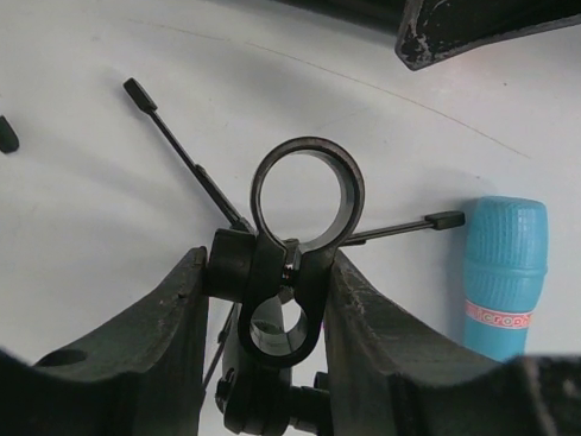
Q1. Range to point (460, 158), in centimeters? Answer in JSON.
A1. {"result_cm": 31.6}

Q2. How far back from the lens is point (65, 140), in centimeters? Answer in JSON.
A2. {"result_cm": 31.1}

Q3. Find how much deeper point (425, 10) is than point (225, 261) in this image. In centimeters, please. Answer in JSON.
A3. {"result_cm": 3.2}

